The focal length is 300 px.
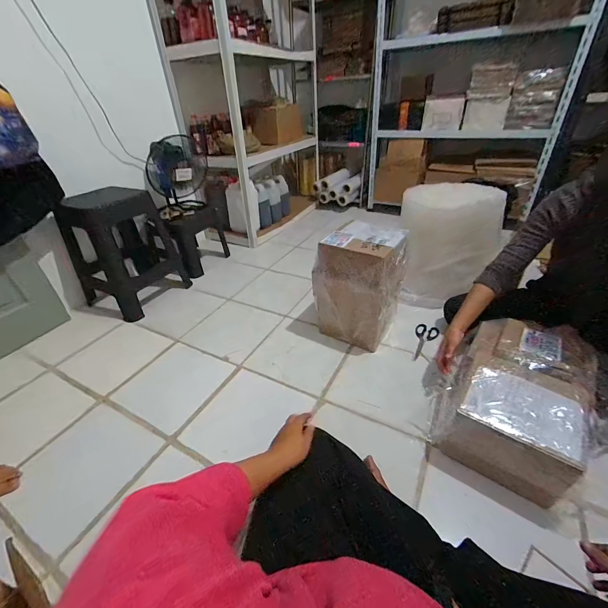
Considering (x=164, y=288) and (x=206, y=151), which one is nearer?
(x=164, y=288)

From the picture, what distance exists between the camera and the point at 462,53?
1.715 m

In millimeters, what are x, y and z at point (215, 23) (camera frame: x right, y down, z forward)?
(-390, -1229, 1329)

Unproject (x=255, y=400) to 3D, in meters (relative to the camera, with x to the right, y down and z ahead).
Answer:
(-0.158, 0.316, 0.991)

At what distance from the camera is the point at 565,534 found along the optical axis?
23.45 inches

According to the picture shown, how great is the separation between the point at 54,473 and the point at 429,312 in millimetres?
1268

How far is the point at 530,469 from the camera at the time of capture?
0.645 meters

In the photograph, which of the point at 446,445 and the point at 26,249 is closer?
the point at 446,445

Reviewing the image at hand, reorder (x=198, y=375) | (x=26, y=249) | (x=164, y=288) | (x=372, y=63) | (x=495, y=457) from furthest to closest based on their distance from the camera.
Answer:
(x=372, y=63)
(x=164, y=288)
(x=26, y=249)
(x=198, y=375)
(x=495, y=457)

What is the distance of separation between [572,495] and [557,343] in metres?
0.338

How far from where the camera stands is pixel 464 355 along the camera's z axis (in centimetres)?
93.7

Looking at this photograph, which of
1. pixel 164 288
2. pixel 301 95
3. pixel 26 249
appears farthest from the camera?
pixel 301 95

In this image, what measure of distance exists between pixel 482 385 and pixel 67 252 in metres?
1.586

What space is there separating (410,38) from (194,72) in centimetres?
139.3

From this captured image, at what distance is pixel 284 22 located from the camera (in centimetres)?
208.4

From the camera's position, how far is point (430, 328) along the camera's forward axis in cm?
115.8

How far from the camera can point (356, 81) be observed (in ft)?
6.658

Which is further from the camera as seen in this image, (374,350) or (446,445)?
(374,350)

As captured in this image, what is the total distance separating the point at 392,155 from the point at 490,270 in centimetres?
161.7

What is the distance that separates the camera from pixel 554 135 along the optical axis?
67.96 inches

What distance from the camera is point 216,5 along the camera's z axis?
4.164 ft

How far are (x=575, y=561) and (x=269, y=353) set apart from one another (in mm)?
873

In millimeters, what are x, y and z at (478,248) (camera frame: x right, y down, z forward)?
(700, -221, 1217)
